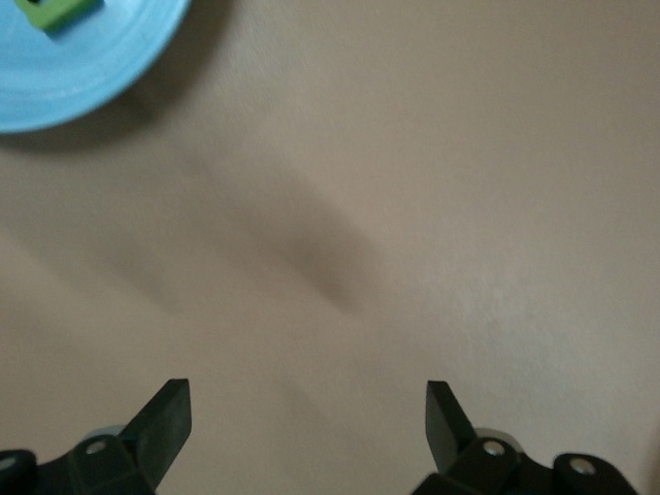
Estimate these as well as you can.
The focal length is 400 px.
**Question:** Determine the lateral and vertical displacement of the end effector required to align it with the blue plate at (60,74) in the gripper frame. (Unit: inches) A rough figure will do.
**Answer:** Move 5 inches left and 6 inches up.

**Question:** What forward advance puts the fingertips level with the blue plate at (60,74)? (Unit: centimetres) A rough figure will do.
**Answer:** 3 centimetres.

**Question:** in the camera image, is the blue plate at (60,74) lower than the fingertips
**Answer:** No.

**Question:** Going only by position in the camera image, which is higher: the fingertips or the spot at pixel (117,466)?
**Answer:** In the camera image, the fingertips appear higher than the spot at pixel (117,466).

